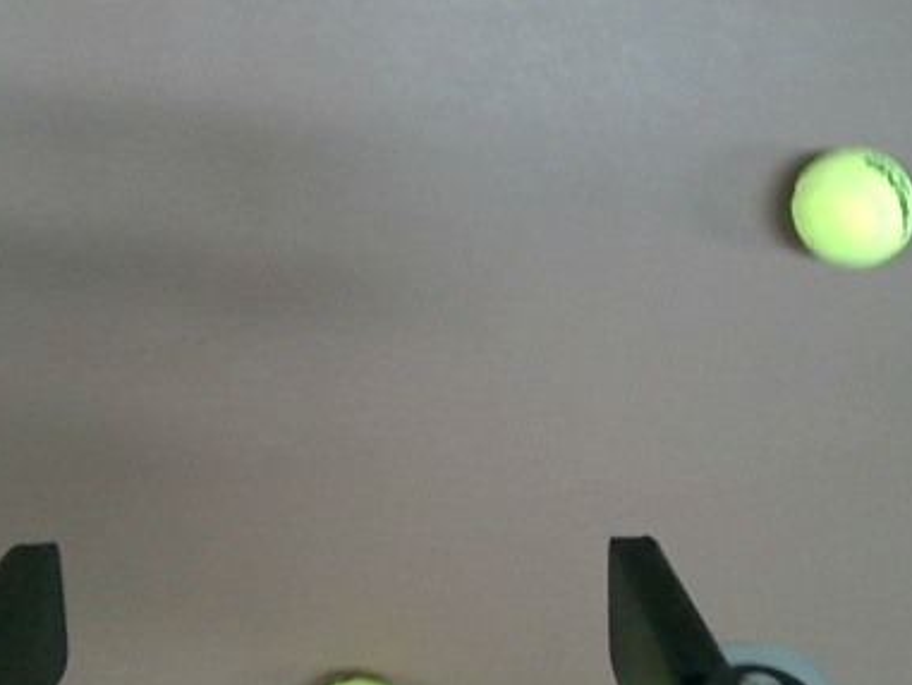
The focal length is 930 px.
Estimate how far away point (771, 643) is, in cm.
62.1
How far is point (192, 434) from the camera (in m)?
0.594
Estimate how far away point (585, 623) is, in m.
0.618
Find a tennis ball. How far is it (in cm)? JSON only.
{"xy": [853, 199], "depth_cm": 51.8}
